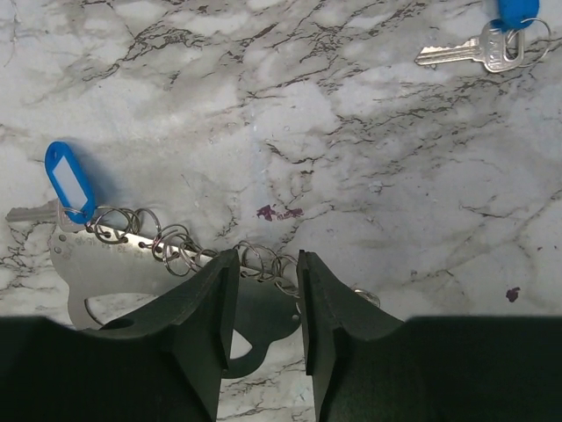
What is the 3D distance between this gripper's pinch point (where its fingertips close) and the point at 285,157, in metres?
0.062

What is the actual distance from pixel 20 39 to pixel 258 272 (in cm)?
17.5

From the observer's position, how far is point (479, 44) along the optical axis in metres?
0.171

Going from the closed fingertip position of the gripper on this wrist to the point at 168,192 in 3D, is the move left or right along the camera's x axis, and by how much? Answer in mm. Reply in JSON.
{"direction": "left", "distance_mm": 58}

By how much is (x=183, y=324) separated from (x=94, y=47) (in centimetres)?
16.8

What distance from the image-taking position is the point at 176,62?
0.578ft

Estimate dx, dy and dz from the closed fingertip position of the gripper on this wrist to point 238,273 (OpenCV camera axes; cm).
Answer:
(-1.7, 1.2, 3.4)

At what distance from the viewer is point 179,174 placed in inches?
7.45

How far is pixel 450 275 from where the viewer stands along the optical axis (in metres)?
0.199

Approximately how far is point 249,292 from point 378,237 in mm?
81

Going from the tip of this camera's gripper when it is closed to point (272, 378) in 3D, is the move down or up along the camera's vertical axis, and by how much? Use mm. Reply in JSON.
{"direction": "down", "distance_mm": 84}

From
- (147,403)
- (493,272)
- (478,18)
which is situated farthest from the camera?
(493,272)

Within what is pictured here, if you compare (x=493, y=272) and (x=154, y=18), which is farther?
(x=493, y=272)

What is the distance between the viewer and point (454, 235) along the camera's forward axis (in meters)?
0.193

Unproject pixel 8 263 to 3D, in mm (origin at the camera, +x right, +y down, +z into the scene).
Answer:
(-165, 29, 203)

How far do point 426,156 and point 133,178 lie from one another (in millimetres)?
160

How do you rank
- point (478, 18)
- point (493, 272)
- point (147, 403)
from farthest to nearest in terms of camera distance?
point (493, 272) → point (478, 18) → point (147, 403)

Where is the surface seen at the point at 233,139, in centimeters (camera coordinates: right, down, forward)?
(-2.7, -4.1, 18.4)

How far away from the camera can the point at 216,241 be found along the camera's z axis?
197 mm

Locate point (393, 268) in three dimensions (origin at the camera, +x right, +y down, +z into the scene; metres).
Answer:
(0.063, 0.031, 0.198)

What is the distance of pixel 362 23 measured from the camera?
170 millimetres

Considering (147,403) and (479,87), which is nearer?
(147,403)

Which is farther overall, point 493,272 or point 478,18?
point 493,272

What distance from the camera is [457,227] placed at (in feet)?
0.631

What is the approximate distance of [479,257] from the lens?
7.71 inches

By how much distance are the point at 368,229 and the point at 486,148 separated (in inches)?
2.98

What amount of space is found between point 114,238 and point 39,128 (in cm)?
7.1
